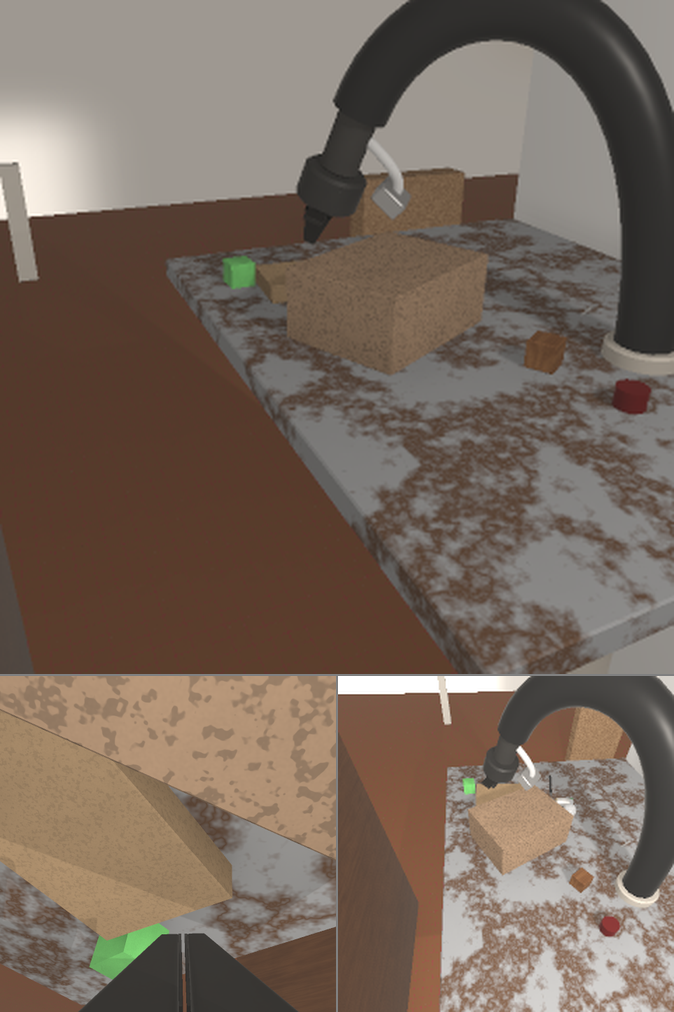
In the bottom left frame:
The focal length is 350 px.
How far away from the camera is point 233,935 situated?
25.1 cm

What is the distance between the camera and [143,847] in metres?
0.167

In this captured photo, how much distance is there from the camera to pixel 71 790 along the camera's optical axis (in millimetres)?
150

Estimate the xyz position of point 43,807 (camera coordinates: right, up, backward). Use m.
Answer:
(-0.056, 0.016, -0.158)

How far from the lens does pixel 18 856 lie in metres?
0.183

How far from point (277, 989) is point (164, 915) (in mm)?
466

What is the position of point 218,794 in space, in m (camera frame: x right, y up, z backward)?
(0.009, 0.009, -0.063)

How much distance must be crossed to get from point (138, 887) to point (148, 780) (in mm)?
61

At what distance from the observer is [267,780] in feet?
0.197

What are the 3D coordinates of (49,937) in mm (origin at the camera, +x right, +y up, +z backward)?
(-96, -76, -285)

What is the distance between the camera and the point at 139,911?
202 mm

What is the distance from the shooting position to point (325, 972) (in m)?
0.541

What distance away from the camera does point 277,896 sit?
0.217 m

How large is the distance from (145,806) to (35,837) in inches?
2.37

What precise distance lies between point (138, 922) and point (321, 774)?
0.168m

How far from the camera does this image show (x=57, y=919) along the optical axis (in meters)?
0.265
